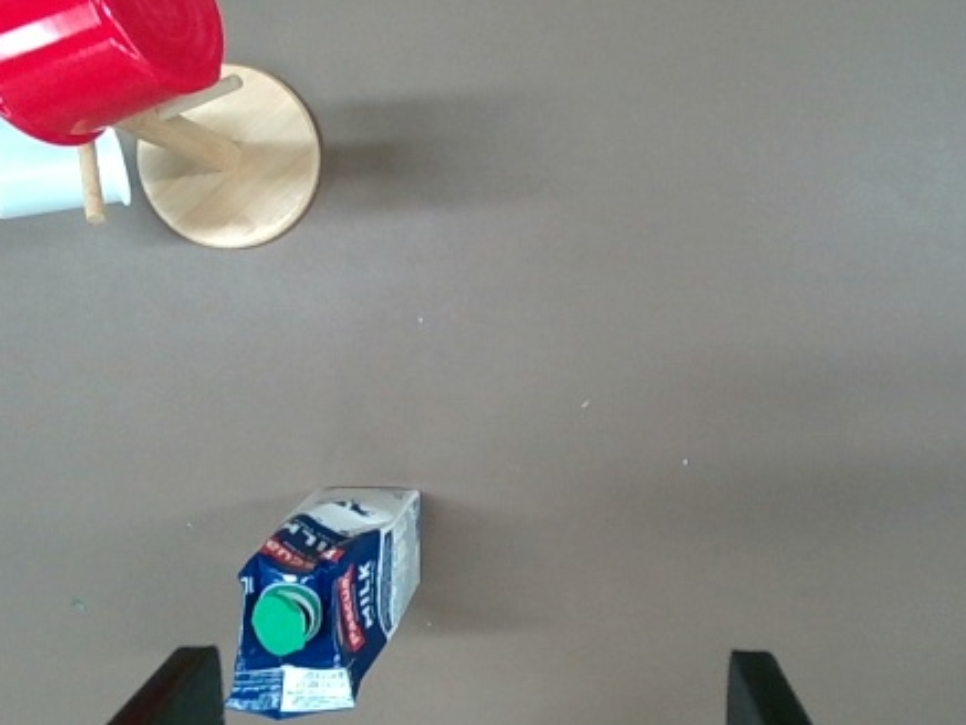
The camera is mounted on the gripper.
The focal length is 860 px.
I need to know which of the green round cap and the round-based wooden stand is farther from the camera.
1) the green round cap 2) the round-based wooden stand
2
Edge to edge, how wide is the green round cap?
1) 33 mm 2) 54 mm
1
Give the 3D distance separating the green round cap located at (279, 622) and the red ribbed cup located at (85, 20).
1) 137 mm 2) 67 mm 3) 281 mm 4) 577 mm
3
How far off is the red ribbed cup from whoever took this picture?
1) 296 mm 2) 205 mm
1
